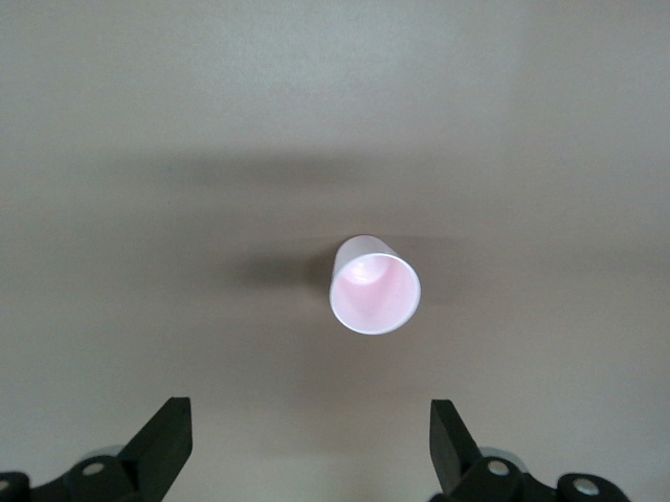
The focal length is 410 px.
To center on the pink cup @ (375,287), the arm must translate right.
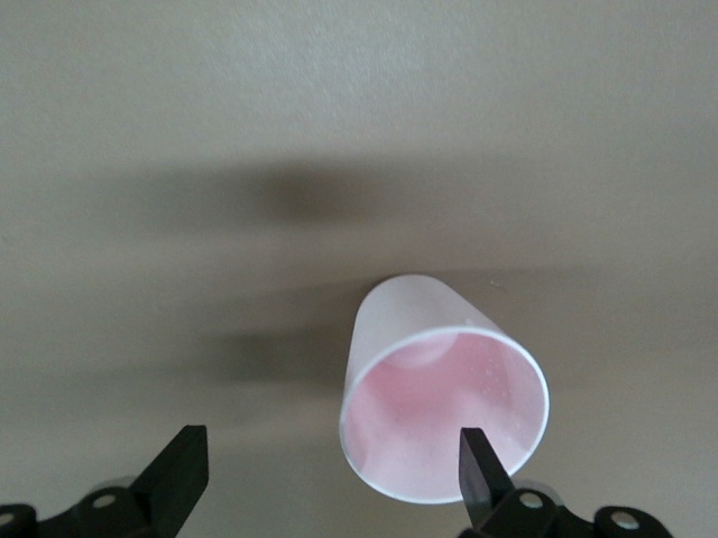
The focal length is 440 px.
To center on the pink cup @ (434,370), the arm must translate right.
